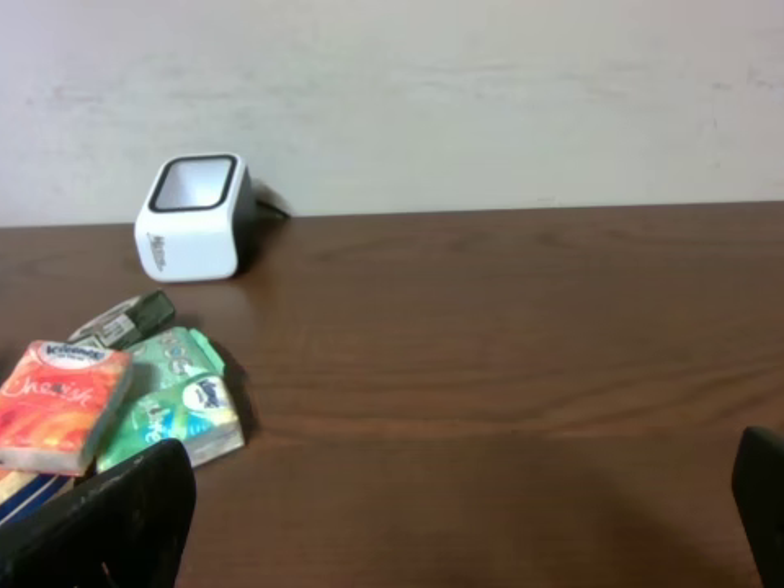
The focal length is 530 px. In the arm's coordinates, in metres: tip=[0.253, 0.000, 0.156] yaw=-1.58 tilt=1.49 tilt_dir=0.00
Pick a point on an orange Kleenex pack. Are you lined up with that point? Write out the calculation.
Orange Kleenex pack: at (36, 430)
Spot straight below the gripper: below the picture
Gap right in the picture ≈ -0.213 m
Gap up in the picture ≈ 0.125 m
Picture right, in the arm's axes = (cos(yaw), sin(yaw)) = (cos(-1.58), sin(-1.58)) = (-0.009, -1.000)
Picture up, in the arm's axes = (-sin(yaw), cos(yaw)) = (1.000, -0.009)
Move = gap right · picture right + gap up · picture up = -0.213 · (-0.009, -1.000) + 0.125 · (1.000, -0.009) = (0.127, 0.212) m
Goal = tip + move = (0.253, 0.000) + (0.127, 0.212) = (0.380, 0.212) m
Length of the move = √(0.127² + 0.212²) = 0.247 m
Lined up (within 0.02 m)? 0.247 ≥ 0.02, so no
